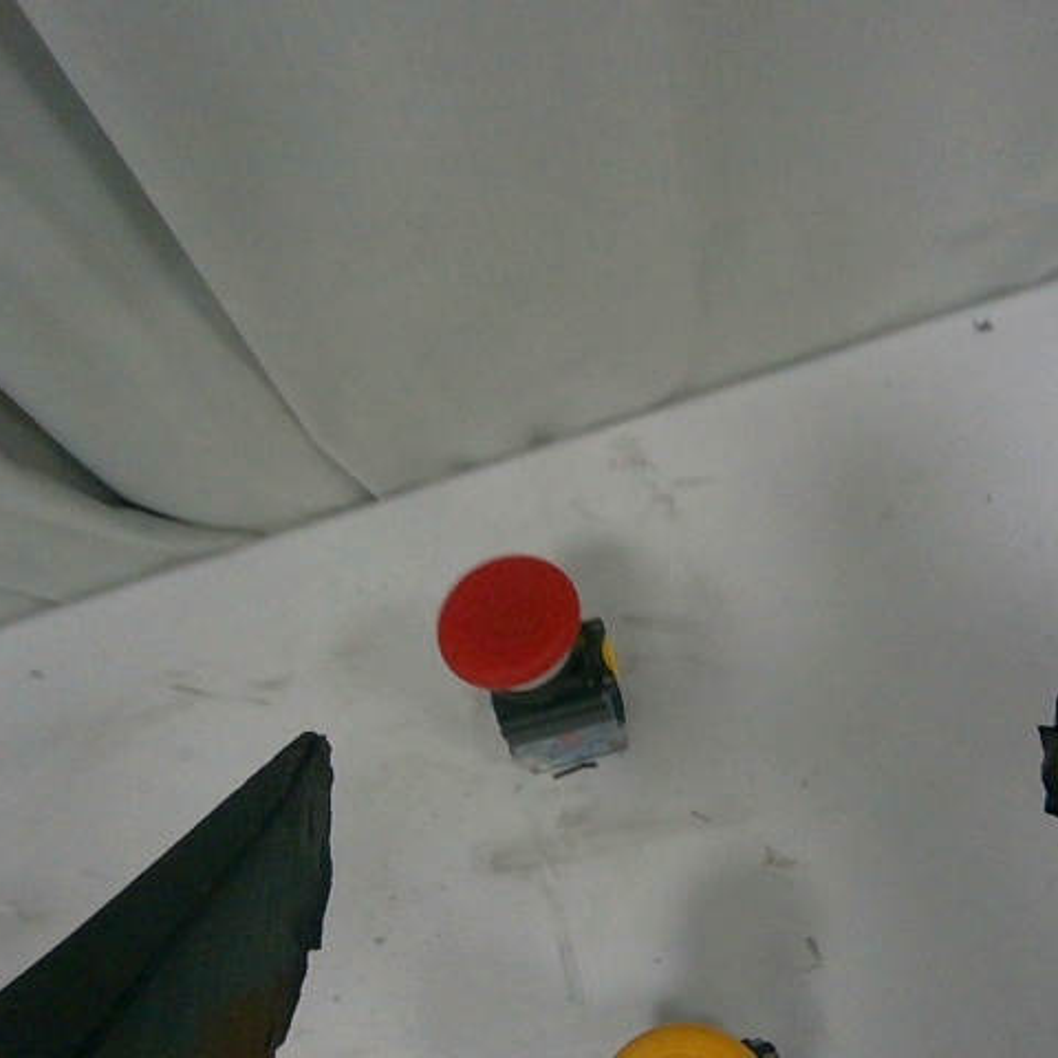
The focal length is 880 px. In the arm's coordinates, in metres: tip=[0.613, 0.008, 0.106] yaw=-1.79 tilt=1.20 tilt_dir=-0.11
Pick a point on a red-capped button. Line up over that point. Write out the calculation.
Red-capped button: at (510, 618)
Going straight down, the gripper lands at: (767, 1014)
Error right in the picture ≈ -0.050 m
Error up in the picture ≈ 0.078 m
Picture right, in the arm's axes = (cos(yaw), sin(yaw)) = (cos(-1.79), sin(-1.79)) = (-0.217, -0.976)
Picture up, in the arm's axes = (-sin(yaw), cos(yaw)) = (0.976, -0.217)
Move = error right · picture right + error up · picture up = -0.050 · (-0.217, -0.976) + 0.078 · (0.976, -0.217) = (0.087, 0.032) m
Goal = tip + move = (0.613, 0.008) + (0.087, 0.032) = (0.700, 0.040) m
Distance to move = √(0.087² + 0.032²) = 0.093 m
Lined up already (within 0.02 m)? 0.093 ≥ 0.02, so no
